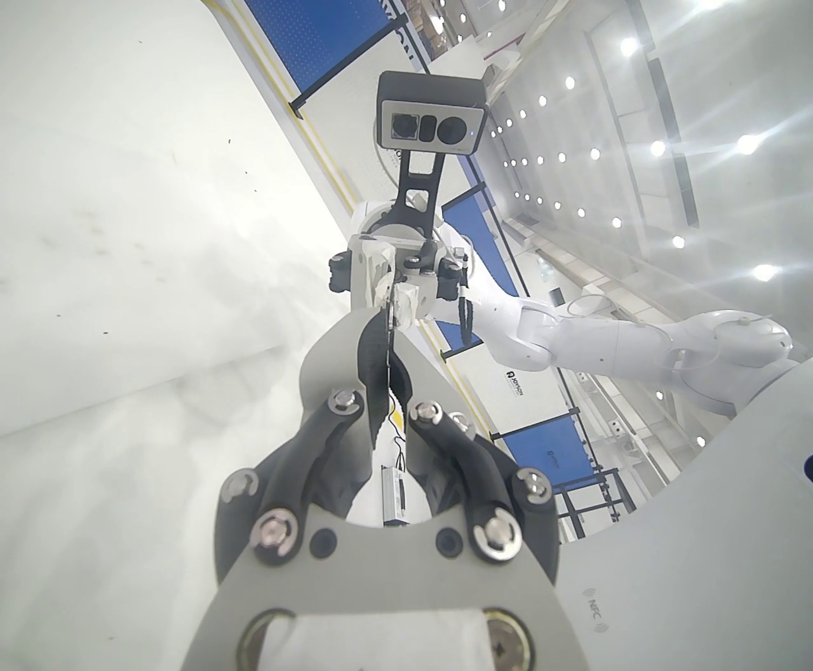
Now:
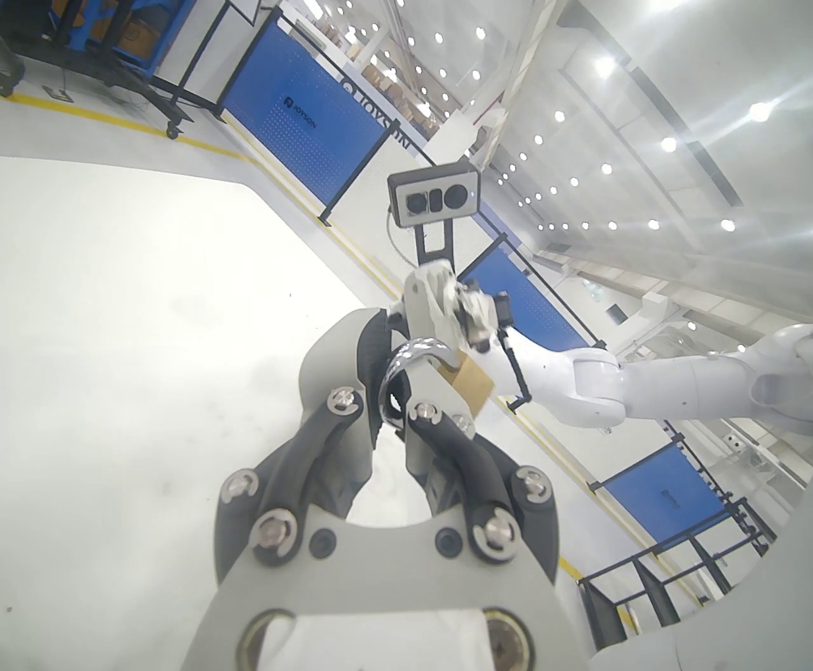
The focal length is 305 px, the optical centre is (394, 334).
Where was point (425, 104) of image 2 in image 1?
[440, 18]
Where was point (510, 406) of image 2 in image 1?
[443, 355]
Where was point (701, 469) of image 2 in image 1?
[585, 441]
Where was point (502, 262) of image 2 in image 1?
[475, 215]
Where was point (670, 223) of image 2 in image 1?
[630, 225]
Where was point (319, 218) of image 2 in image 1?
[290, 105]
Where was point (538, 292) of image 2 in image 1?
[499, 256]
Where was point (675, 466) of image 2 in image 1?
[564, 434]
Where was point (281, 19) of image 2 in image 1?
out of view
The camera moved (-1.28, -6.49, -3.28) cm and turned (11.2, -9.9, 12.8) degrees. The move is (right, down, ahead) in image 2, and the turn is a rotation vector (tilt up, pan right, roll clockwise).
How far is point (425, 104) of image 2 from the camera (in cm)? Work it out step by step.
In image 1: (440, 18)
Lens distortion: too large to triangulate
Depth by eye ≈ 585.1 cm
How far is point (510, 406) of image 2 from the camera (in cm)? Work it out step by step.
In image 1: (443, 355)
Lens distortion: small
Corrected for the turn = (443, 355) rotated by (-11.2, 9.9, -12.8) degrees = (512, 400)
Parallax in y = 400 − 406 = -6 px, too small to triangulate
Depth by eye ≈ 341.1 cm
